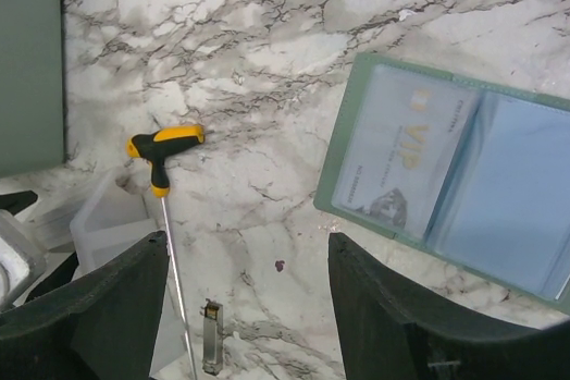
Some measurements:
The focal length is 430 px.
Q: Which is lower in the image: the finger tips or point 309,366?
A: Point 309,366
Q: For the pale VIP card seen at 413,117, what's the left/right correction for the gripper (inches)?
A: Right: 3.7 in
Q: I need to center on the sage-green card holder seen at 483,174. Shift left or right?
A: Right
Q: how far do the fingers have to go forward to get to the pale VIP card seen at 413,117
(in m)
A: Roughly 0.108 m
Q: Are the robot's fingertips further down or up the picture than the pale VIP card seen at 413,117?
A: Down
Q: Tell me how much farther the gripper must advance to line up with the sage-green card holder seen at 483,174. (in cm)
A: Roughly 7.7 cm
